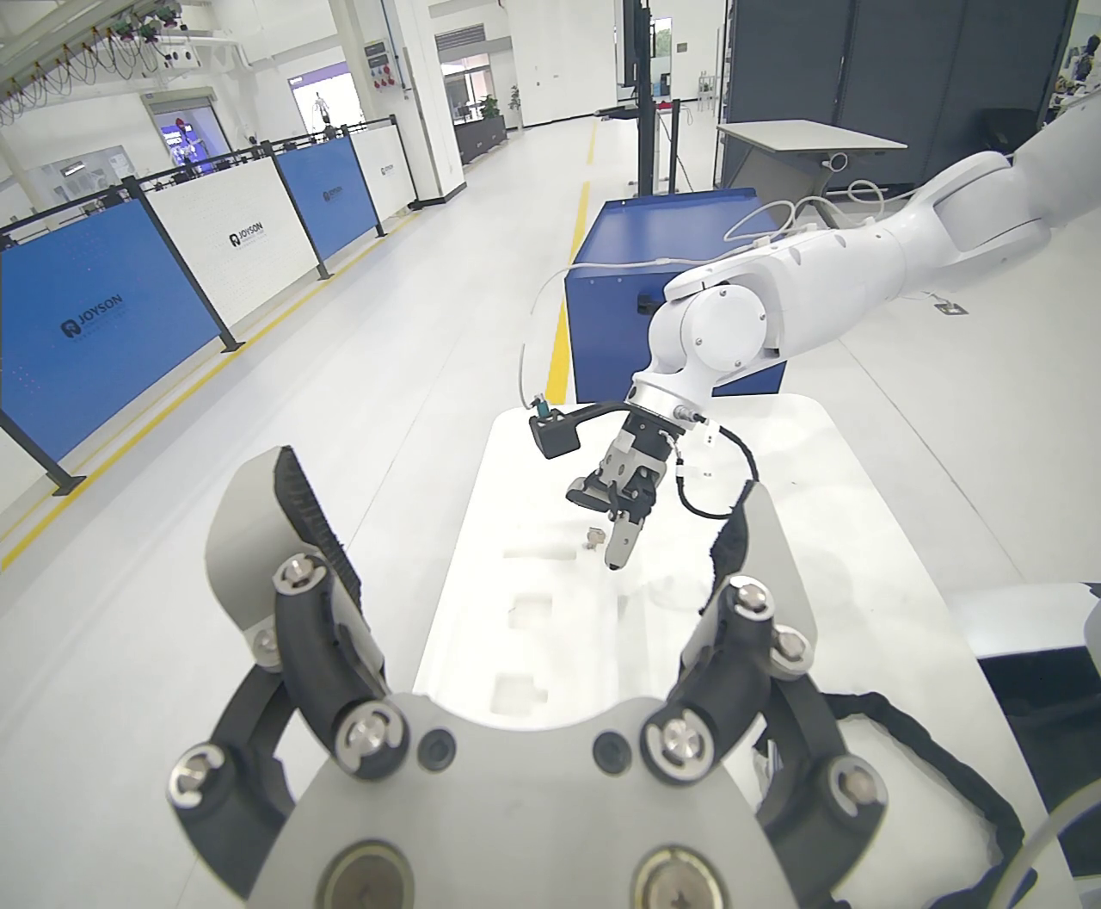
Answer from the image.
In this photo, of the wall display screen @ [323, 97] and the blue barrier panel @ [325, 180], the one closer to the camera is the blue barrier panel.
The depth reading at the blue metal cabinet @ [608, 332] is 80.3 centimetres.
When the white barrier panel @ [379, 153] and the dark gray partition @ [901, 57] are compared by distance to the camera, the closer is the dark gray partition.
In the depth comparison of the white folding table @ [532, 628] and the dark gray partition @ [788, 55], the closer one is the white folding table.
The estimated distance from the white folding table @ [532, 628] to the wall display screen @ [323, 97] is 757.5 centimetres.
